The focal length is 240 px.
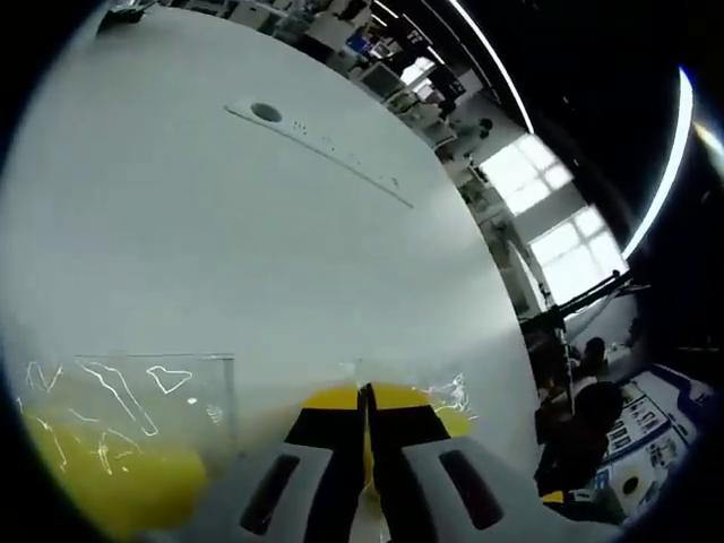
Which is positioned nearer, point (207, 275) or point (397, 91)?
point (207, 275)

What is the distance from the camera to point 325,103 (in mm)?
355

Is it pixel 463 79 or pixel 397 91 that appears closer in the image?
pixel 397 91

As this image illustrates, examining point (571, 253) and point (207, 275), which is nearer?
point (207, 275)

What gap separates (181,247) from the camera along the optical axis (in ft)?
0.339

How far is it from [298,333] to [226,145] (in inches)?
6.44

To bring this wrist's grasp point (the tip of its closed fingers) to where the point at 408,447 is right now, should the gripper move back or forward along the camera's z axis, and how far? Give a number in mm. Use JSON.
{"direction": "back", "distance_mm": 71}

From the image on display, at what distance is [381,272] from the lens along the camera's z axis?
0.735ft

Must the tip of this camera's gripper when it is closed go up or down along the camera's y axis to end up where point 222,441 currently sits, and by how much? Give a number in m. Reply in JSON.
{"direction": "down", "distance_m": 0.028}

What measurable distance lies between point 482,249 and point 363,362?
0.580 meters

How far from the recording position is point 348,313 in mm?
170

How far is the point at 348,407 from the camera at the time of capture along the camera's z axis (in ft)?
0.267

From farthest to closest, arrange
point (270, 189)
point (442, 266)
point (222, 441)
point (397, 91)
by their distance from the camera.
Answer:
point (397, 91) → point (442, 266) → point (270, 189) → point (222, 441)

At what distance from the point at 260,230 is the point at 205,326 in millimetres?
76

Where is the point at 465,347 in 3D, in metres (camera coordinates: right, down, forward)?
(0.126, 0.096, 0.275)

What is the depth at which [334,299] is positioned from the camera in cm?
16.8

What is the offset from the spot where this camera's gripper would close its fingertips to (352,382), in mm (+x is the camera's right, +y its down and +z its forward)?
(-6, 21, 19)

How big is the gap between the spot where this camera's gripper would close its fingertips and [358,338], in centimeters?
4.1

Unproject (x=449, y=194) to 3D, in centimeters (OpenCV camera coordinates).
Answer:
(24.8, -23.3, 65.6)

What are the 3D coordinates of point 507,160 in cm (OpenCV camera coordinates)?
(321.1, -255.5, 432.8)

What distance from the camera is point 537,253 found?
3826 mm

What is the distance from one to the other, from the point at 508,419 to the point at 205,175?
19.04 inches

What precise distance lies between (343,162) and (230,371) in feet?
0.860

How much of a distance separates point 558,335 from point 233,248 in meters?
0.874

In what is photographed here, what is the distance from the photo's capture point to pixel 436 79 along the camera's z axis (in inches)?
94.16

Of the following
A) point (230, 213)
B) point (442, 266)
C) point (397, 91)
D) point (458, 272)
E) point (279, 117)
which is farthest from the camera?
point (397, 91)

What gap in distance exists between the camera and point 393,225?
0.937ft
